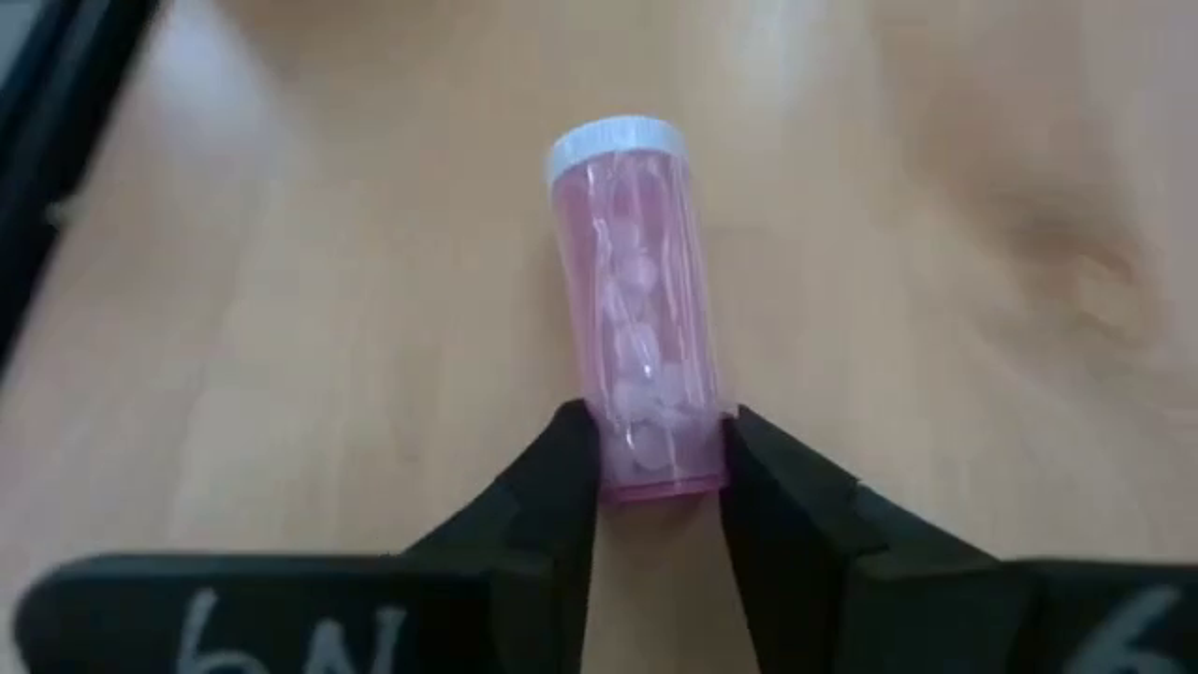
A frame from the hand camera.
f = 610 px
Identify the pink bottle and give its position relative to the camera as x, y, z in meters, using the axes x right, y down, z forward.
(0.004, -0.028, 0.105)
